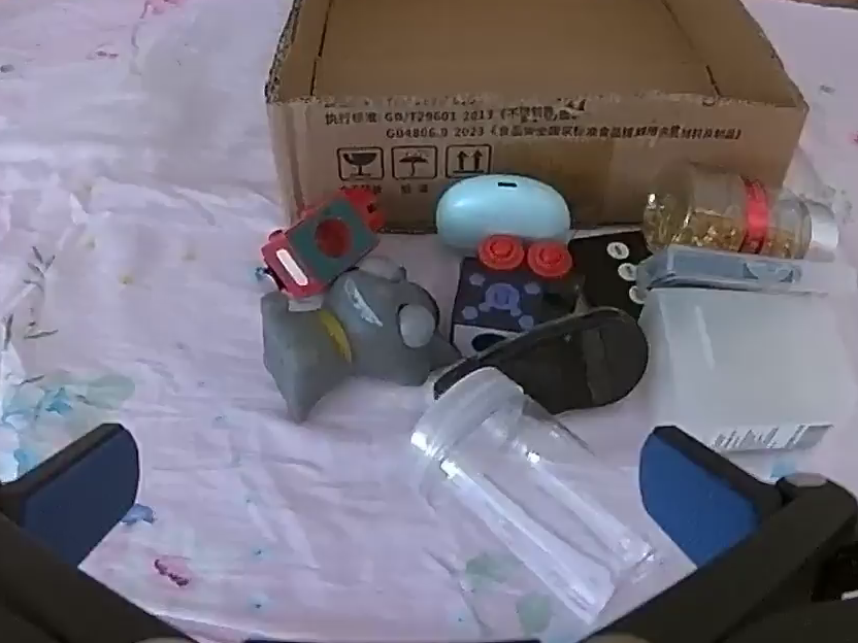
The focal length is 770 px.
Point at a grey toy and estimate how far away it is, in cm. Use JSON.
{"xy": [373, 323], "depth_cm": 29.0}
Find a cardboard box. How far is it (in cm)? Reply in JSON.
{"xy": [573, 48], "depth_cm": 47.0}
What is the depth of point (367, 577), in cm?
25.7
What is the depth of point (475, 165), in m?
0.343
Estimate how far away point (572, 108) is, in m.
0.321
